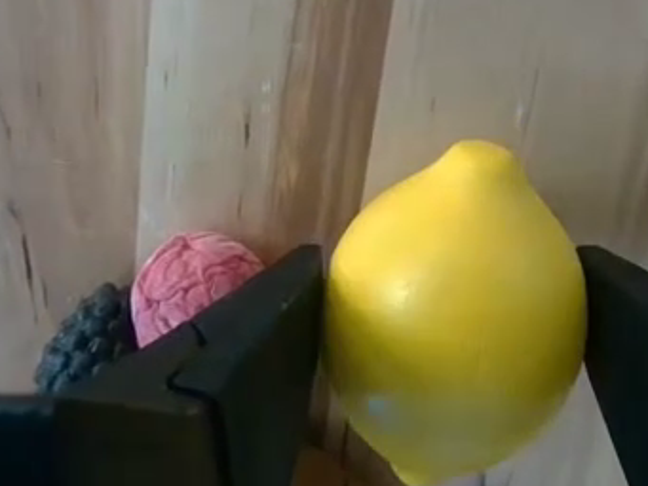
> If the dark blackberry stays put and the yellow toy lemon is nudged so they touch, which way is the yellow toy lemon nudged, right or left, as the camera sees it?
Left
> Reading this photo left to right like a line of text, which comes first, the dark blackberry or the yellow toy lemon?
The dark blackberry
